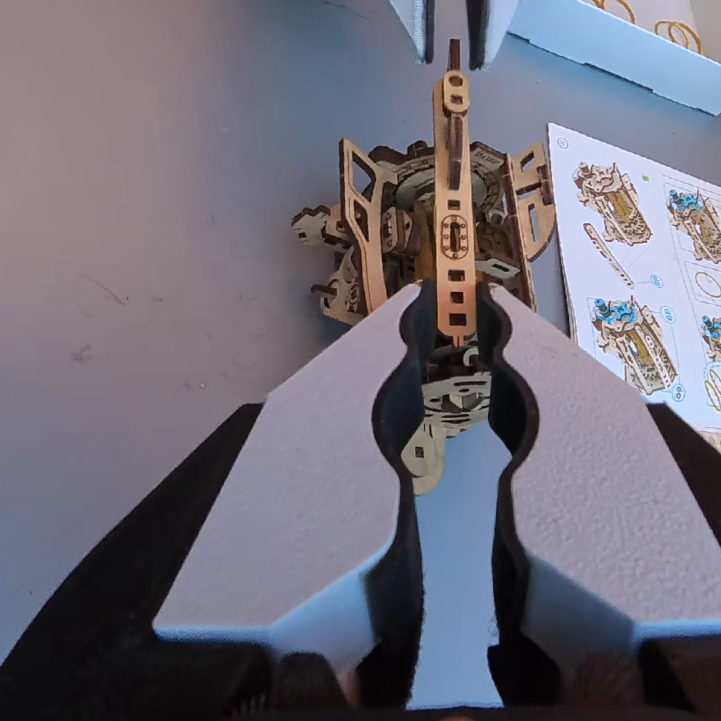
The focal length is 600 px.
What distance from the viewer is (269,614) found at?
6.9 centimetres

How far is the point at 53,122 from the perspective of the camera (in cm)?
21.8

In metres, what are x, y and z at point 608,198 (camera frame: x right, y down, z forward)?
(0.133, -0.086, 0.296)

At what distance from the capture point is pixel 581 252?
0.900 feet

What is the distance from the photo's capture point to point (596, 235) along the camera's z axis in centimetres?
28.3

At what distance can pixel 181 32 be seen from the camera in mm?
244

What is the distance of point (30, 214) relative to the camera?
0.207 m

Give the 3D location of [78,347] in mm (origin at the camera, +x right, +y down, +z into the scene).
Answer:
(-82, -5, 199)

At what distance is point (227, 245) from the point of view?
0.732ft

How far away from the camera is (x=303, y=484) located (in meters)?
0.085

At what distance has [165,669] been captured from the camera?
0.216 ft

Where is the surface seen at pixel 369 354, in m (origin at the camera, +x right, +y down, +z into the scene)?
(0.003, -0.001, 0.108)
